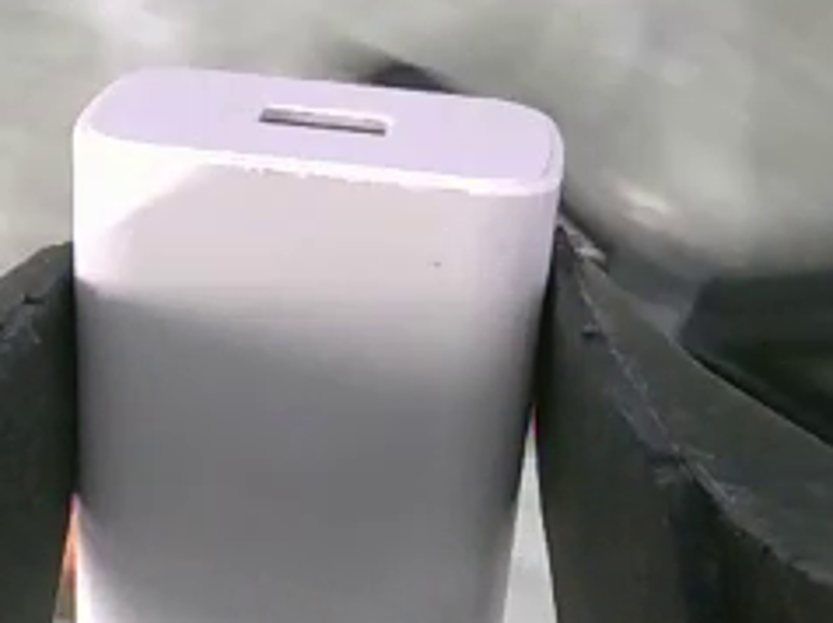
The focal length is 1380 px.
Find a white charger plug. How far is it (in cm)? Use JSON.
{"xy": [309, 260], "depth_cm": 12.5}
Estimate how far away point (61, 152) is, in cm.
33.5
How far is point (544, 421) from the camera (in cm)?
14.3
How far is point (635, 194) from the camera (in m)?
0.279
